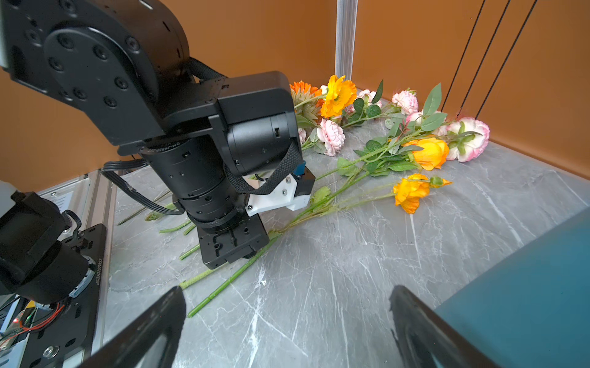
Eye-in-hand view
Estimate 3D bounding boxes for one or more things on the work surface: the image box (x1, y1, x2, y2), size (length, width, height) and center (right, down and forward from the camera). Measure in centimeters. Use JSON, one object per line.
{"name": "yellow flower", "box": [393, 174, 430, 214], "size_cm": [5.4, 3.5, 4.1], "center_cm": [18.5, 1.5, 33.4]}

